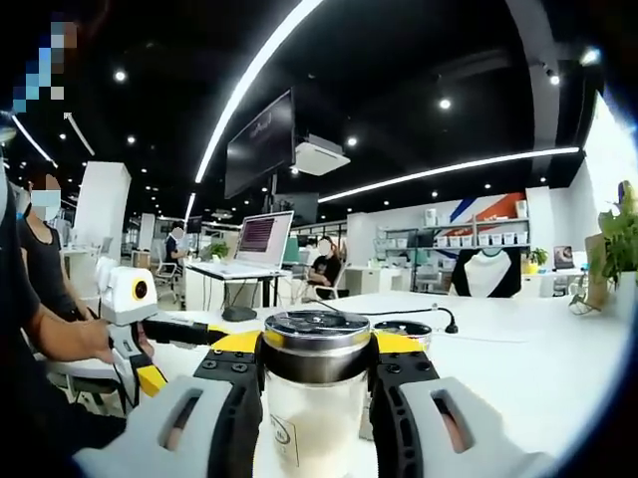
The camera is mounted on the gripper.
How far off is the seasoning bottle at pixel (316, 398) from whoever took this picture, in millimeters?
76 mm.

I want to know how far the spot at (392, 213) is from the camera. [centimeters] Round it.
546 cm.

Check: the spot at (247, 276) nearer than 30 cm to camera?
No.

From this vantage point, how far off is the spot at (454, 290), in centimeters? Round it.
100 cm.

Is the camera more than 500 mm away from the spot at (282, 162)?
Yes.

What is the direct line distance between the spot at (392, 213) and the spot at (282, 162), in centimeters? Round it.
525 cm.

